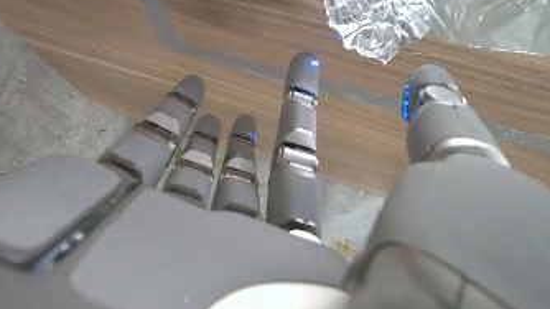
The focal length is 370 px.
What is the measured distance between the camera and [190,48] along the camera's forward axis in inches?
11.82

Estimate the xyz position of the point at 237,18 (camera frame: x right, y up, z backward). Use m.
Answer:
(-0.025, 0.086, -0.242)

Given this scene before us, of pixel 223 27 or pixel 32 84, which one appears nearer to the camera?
pixel 223 27

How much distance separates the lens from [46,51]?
0.42 m

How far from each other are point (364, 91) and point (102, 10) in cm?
21.9

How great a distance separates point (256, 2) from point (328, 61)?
65 millimetres

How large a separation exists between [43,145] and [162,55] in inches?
10.93

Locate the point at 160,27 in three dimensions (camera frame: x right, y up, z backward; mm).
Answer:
(-92, 95, -286)

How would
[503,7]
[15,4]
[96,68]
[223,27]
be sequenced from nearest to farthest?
[503,7], [223,27], [15,4], [96,68]

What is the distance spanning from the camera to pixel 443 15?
7.21 inches

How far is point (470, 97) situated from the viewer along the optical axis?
240 millimetres

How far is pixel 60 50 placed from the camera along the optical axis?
1.312ft

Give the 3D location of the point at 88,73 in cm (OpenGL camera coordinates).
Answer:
(-23.0, 9.4, -44.1)

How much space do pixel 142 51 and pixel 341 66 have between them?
7.59 inches

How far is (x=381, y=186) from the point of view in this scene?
0.46m

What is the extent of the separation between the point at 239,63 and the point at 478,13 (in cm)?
17.6

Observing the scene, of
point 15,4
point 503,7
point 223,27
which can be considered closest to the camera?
point 503,7

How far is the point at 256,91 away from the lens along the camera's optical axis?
335 millimetres

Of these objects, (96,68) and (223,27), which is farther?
(96,68)

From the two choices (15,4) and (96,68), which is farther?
(96,68)

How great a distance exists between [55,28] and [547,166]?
1.490 ft

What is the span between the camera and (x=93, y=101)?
548 millimetres

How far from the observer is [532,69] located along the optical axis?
0.20 meters
